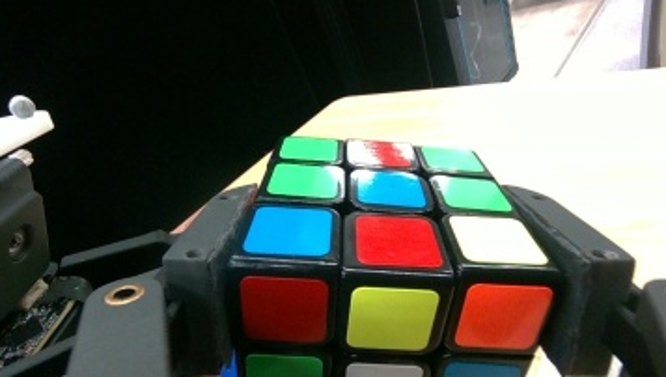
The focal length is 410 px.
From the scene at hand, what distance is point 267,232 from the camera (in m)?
0.075

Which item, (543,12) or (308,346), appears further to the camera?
(543,12)

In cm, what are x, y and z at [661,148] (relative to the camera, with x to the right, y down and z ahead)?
(26.1, -3.2, 31.2)

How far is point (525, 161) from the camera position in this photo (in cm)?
36.3

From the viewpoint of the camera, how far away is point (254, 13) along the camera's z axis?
130.2 centimetres

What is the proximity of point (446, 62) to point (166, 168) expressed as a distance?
1022 millimetres

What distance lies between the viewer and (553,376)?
205 mm

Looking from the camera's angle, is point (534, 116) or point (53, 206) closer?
point (534, 116)

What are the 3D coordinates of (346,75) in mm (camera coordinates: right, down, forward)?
(50, -424, 1521)

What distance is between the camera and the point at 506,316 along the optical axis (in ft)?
0.240

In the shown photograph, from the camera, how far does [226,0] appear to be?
1.226 metres

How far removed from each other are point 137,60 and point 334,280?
115.1 centimetres

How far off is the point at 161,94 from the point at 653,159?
1.090 metres

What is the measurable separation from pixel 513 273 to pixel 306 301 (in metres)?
0.036

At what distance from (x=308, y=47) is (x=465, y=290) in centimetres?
149.2

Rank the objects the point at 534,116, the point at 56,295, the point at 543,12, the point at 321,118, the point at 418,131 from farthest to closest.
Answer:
1. the point at 543,12
2. the point at 321,118
3. the point at 418,131
4. the point at 534,116
5. the point at 56,295

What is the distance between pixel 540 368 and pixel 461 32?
1.546 meters

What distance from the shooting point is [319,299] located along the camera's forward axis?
7.0 cm

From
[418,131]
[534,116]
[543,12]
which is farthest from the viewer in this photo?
[543,12]

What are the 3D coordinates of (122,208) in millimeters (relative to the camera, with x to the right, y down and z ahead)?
(-536, 50, 1043)

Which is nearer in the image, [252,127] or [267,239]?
[267,239]

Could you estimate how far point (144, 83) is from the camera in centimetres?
106.5

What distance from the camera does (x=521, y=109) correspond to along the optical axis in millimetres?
443
